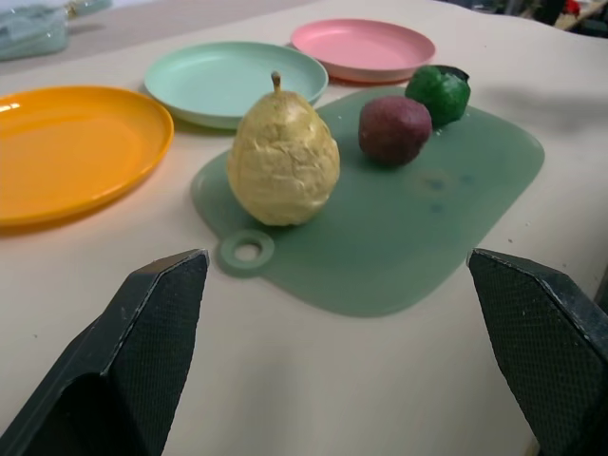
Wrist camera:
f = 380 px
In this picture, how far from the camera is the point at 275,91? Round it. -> 22 cm.
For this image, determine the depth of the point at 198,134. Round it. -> 35 cm.
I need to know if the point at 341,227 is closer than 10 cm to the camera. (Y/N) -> N
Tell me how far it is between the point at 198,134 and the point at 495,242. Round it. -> I get 27 cm.
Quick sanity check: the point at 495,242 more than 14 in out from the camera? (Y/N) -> N
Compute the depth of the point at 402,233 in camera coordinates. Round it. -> Roughly 26 cm from the viewpoint.
